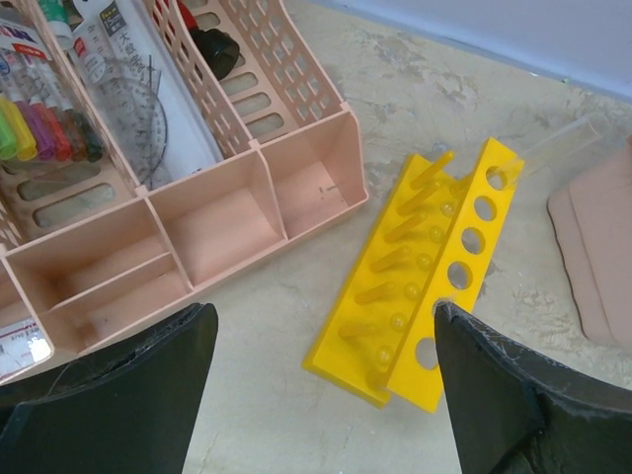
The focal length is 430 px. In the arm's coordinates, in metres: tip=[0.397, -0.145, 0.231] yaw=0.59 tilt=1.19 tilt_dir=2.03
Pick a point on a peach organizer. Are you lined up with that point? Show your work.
Peach organizer: pixel (15, 280)
Spot straight below the gripper: (252, 356)
Gap right in the image ≈ -0.141 m
Gap up in the image ≈ 0.029 m
Image right, in the arm's axes = (cos(yaw), sin(yaw)) = (cos(0.59), sin(0.59)) = (0.831, 0.556)
Image up, in the arm's axes = (-sin(yaw), cos(yaw)) = (-0.556, 0.831)
Move = gap right · image right + gap up · image up = -0.141 · (0.831, 0.556) + 0.029 · (-0.556, 0.831) = (-0.133, -0.054) m
Goal = tip + move = (0.397, -0.145) + (-0.133, -0.054) = (0.264, -0.199) m
Length of the move = √((-0.133)² + (-0.054)²) = 0.144 m
Lined up (within 0.02 m)? 0.144 ≥ 0.02, so no
